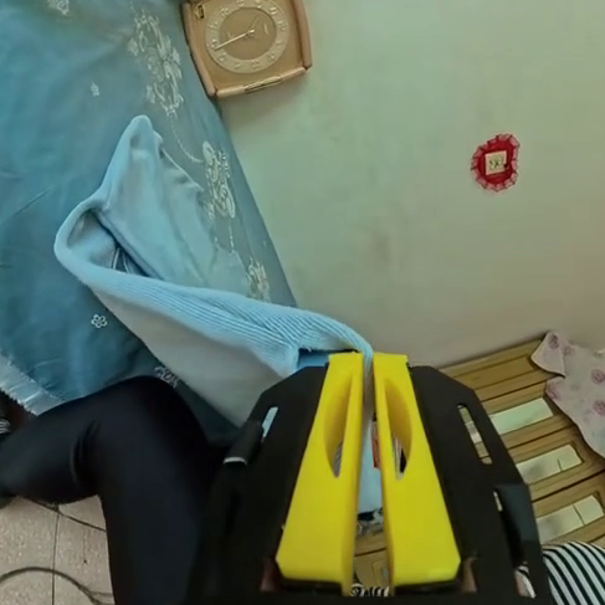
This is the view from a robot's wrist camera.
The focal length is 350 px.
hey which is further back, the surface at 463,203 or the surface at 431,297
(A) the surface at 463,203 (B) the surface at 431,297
B
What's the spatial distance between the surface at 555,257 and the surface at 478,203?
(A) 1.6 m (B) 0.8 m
B
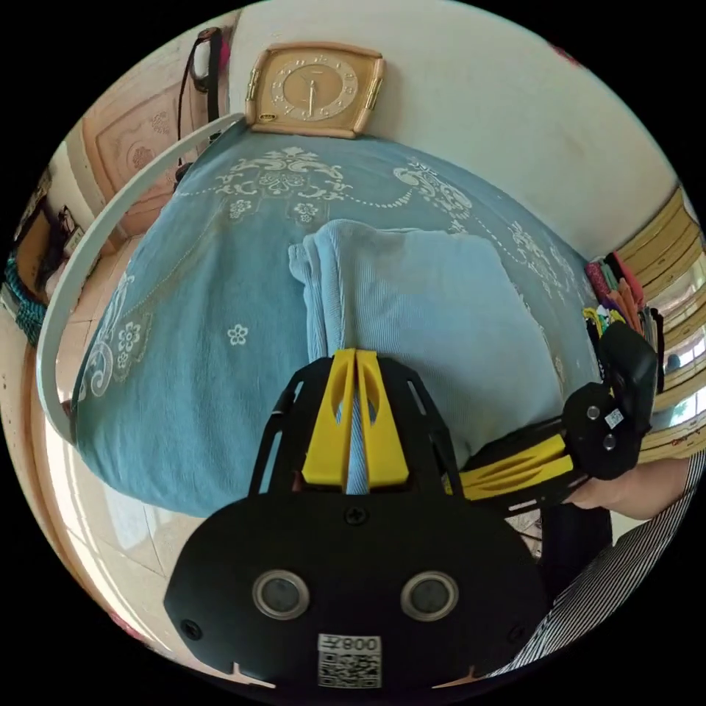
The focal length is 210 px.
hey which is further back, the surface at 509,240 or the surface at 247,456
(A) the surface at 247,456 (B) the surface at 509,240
B
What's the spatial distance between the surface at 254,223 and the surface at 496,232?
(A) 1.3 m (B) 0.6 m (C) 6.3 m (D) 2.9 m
B
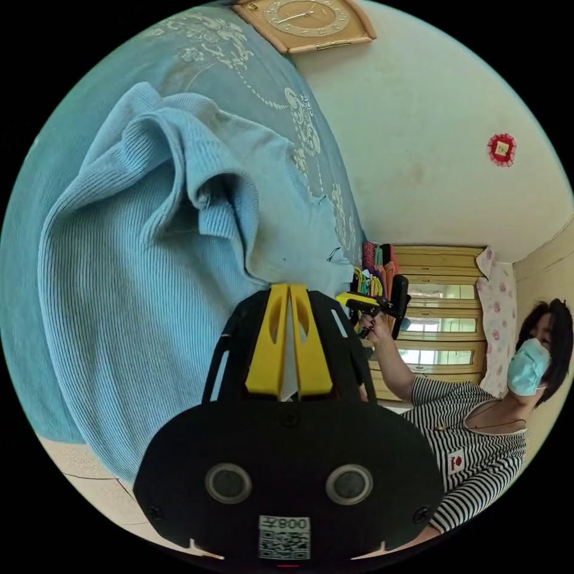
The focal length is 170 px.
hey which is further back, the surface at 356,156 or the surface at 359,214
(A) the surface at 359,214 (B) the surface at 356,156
A
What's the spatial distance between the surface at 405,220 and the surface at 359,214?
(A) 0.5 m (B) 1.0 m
A
